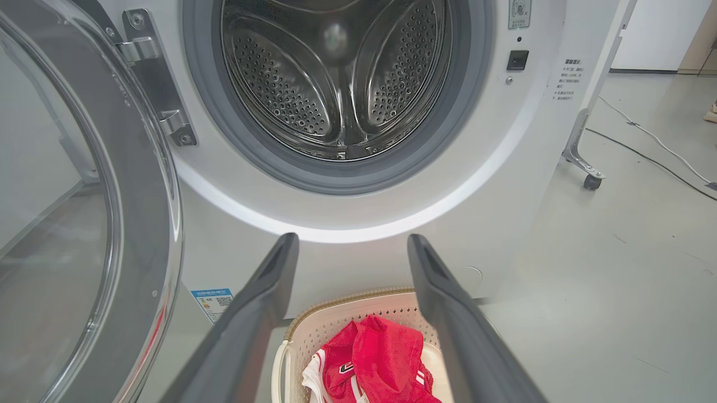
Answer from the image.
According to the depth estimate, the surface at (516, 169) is 367 mm from the camera.
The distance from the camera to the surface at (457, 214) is 403 mm.
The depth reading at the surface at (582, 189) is 926 mm.
